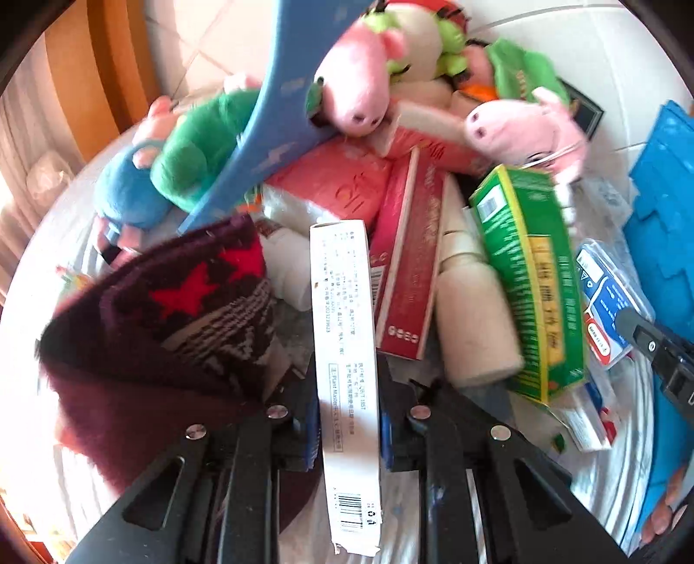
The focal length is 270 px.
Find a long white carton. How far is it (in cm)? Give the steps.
Pixel: (347, 347)
Opposite edges: (317, 391), (377, 387)
Size in the image = sqrt((377 - 317)**2 + (391 - 387)**2) = 60 px
True size ~ 2.1 cm
Distance = focal length * true size / size in the image = 270 * 2.1 / 60 = 9.4 cm
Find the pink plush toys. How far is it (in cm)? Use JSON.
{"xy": [360, 83], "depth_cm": 15.0}
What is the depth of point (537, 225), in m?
0.139
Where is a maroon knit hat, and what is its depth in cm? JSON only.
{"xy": [165, 326], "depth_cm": 9.2}
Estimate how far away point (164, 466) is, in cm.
4.9
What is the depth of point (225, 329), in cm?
11.5
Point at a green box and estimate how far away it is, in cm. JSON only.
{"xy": [534, 282], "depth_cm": 13.6}
